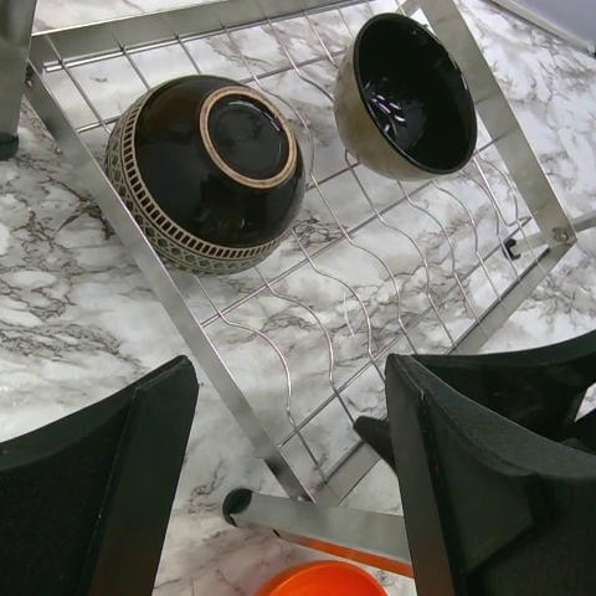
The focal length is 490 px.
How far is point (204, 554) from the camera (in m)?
0.291
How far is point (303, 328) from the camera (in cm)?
36.2
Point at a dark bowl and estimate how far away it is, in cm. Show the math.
Location: (205, 164)
Edge pixels: (156, 88), (268, 255)
Span in pixels = √((268 - 156)² + (255 - 88)²) = 201 px
Real span ≈ 10.1 cm
Depth = focal length × real span / span in pixels = 490 × 10.1 / 201 = 24.6 cm
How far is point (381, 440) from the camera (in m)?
0.246
